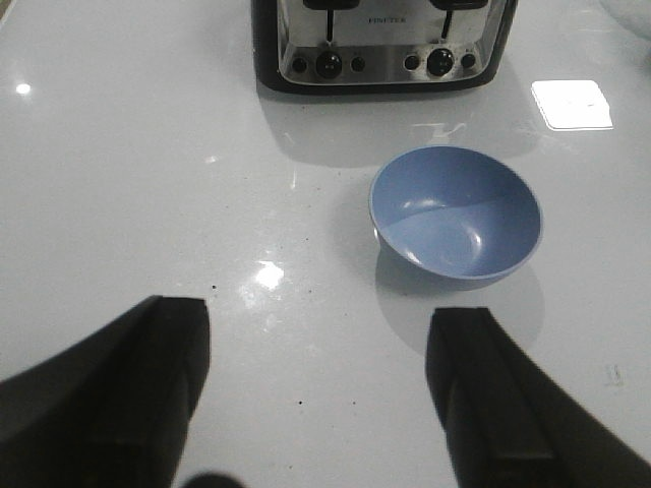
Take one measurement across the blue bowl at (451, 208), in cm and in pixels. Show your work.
Real span ≈ 13.4 cm
Opposite edges: (378, 174), (533, 251)
Span in pixels = √((533 − 378)² + (251 − 174)²) = 173 px
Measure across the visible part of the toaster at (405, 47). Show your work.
Real span ≈ 25.8 cm
Opposite edges: (253, 47), (504, 47)
Span in pixels = 504 − 253 = 251 px
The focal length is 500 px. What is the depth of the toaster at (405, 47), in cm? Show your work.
Distance from the camera = focal length × real span / span in pixels = 500 × 25.8 / 251 = 51.4 cm
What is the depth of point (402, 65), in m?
0.518
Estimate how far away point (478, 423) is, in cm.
7.7
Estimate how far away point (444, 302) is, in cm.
40.5
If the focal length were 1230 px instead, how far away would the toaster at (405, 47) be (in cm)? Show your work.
Distance from the camera = focal length × real span / span in pixels = 1230 × 25.8 / 251 = 126.4 cm
